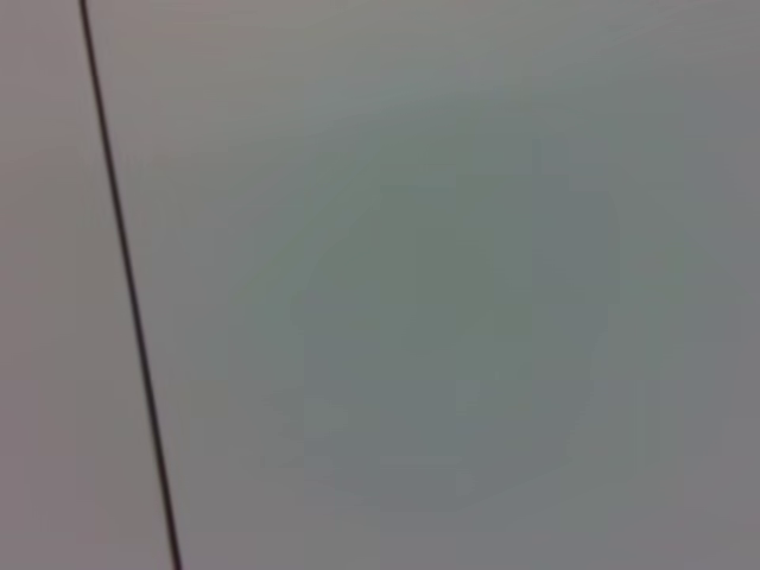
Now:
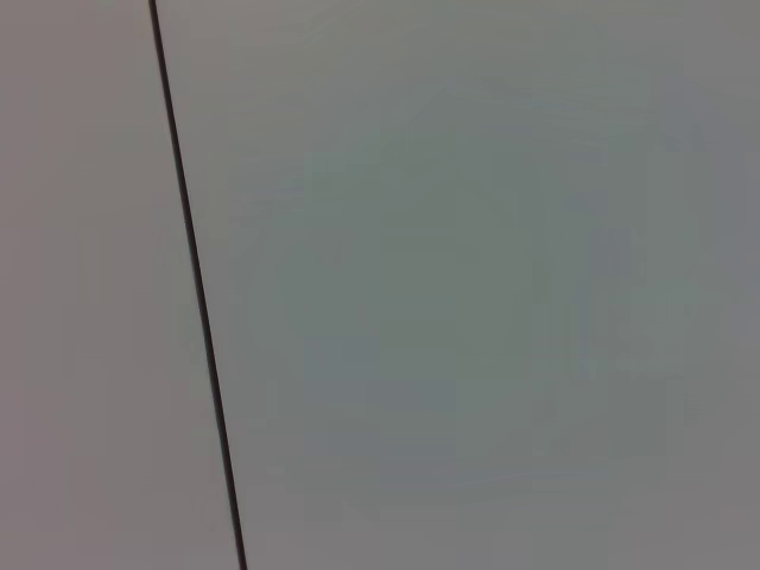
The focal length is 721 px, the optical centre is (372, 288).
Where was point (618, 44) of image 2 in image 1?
[587, 186]
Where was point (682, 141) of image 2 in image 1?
[658, 283]
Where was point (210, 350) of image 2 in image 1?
[170, 524]
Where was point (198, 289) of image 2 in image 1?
[157, 455]
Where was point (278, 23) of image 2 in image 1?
[241, 171]
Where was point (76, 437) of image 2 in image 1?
out of view
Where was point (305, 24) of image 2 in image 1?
[269, 172]
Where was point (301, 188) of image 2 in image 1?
[267, 341]
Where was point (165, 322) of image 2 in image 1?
[120, 494]
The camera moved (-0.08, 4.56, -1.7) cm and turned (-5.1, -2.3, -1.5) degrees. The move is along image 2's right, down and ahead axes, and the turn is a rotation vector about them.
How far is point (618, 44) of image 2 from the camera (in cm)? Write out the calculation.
In image 1: (587, 186)
Lens distortion: small
Corrected for the turn = (587, 186) rotated by (5.1, 2.3, 1.5) degrees = (626, 124)
Shift in y = 124 - 44 = 80 px
Pixels from centre = 124 - 288 = -164 px
Depth = (focal length × move down - pixels from centre × move ahead) / shift = (721 × 4.56 - (-164) × (-1.7)) / 80 = (3287.76 - 278.8) / 80 = 3008.96 / 80 = 37.6 cm
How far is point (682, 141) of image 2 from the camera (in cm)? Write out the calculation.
In image 1: (658, 283)
Lens distortion: small
Corrected for the turn = (658, 283) rotated by (5.1, 2.3, 1.5) degrees = (694, 226)
Shift in y = 226 - 141 = 85 px
Pixels from centre = 226 - 288 = -62 px
Depth = (focal length × move down - pixels from centre × move ahead) / shift = (721 × 4.56 - (-62) × (-1.7)) / 85 = (3287.76 - 105.4) / 85 = 3182.36 / 85 = 37.4 cm
